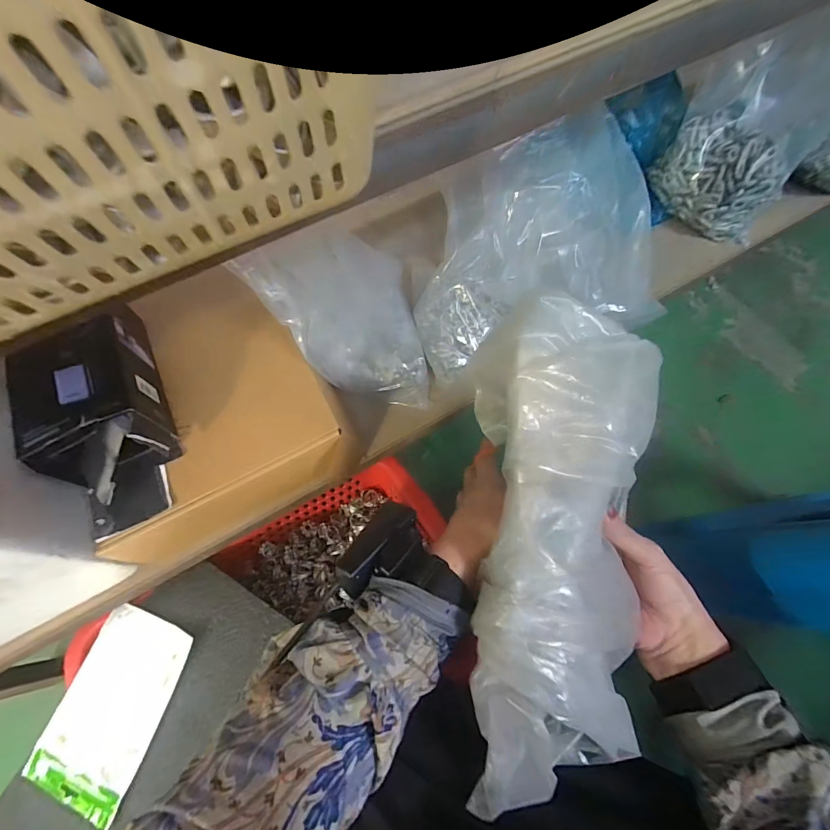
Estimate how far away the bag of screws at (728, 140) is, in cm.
57.6
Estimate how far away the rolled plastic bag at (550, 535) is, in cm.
27.4
